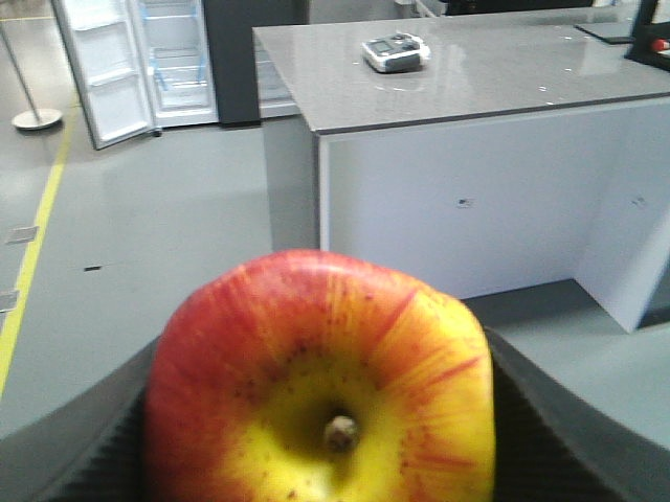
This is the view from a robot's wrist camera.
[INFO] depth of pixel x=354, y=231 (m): 1.5
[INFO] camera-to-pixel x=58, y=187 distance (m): 2.6
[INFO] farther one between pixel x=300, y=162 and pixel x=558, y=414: pixel x=300, y=162
